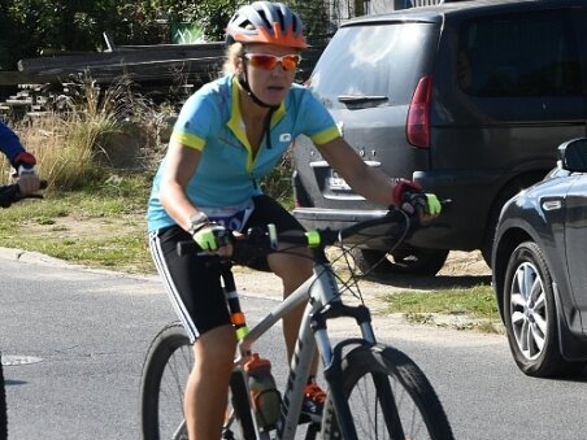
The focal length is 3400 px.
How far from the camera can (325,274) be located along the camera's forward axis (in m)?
9.44

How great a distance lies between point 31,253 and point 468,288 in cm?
643

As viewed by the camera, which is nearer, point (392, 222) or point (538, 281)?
point (392, 222)

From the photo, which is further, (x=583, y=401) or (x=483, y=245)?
(x=483, y=245)

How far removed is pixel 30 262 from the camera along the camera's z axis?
27.2 meters

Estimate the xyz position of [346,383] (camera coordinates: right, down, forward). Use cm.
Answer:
(14, 44, 922)

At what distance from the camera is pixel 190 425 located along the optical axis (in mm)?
10146

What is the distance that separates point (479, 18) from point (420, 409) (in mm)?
13615

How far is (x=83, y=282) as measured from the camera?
24732mm

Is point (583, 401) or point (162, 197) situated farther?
point (583, 401)

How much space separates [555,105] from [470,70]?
644 millimetres

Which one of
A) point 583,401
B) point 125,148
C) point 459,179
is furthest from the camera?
point 125,148

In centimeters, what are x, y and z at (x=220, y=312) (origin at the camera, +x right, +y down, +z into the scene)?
(-21, 27, 995)

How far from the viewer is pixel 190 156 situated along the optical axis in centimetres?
997

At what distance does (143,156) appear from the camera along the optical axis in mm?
37641

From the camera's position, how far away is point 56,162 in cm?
3535

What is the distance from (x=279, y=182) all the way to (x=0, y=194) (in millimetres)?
20453

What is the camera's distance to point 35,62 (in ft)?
132

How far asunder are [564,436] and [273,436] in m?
4.30

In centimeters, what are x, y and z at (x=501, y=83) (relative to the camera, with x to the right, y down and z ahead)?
(136, -89, 2218)

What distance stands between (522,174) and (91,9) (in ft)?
81.5

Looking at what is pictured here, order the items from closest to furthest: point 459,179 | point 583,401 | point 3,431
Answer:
point 3,431, point 583,401, point 459,179

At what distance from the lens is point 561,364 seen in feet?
54.6
